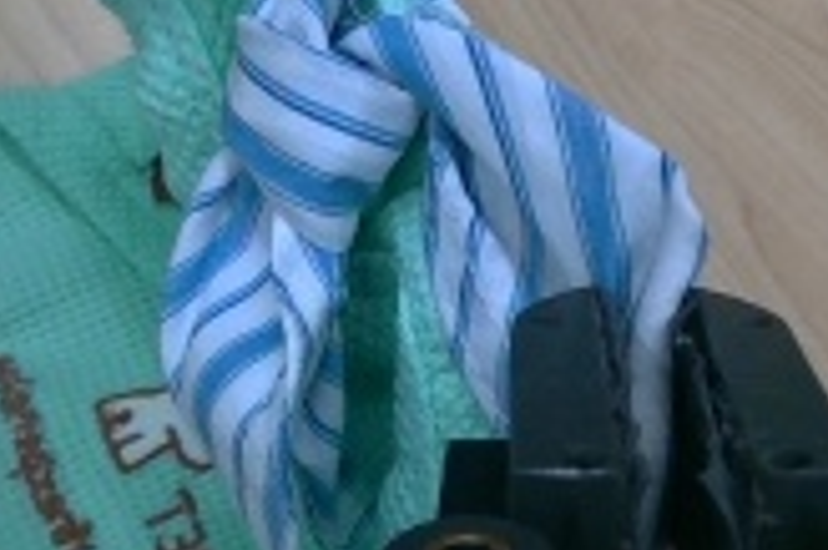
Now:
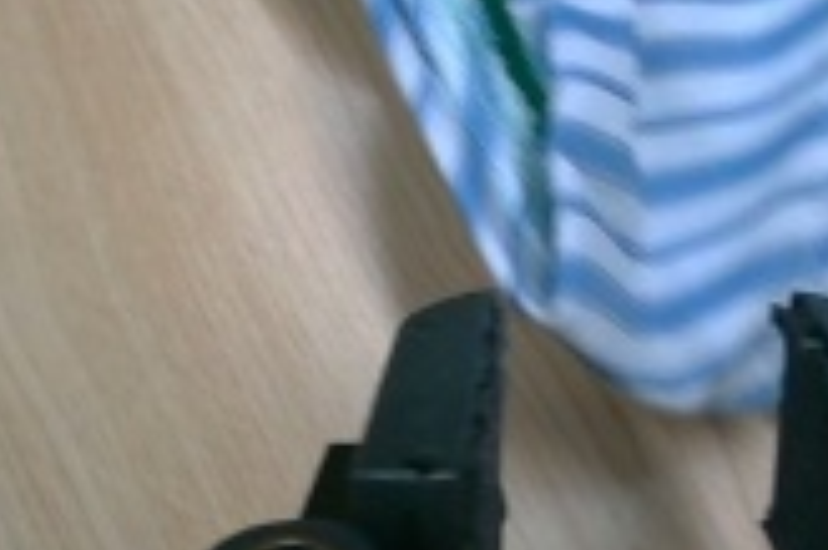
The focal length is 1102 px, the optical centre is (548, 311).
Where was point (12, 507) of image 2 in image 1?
out of view
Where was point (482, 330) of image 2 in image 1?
on the gripper
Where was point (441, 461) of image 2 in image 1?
on the gripper
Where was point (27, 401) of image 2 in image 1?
out of view
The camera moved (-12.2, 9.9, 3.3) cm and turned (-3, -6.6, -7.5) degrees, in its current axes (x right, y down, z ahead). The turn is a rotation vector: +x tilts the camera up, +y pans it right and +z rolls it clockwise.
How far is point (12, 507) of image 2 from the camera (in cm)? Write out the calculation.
In image 1: out of view, so can't triangulate
Estimated depth ~ 12.9 cm
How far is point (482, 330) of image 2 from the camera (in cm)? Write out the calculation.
In image 1: it moves with the camera, so can't triangulate
Estimated depth ~ 9.5 cm
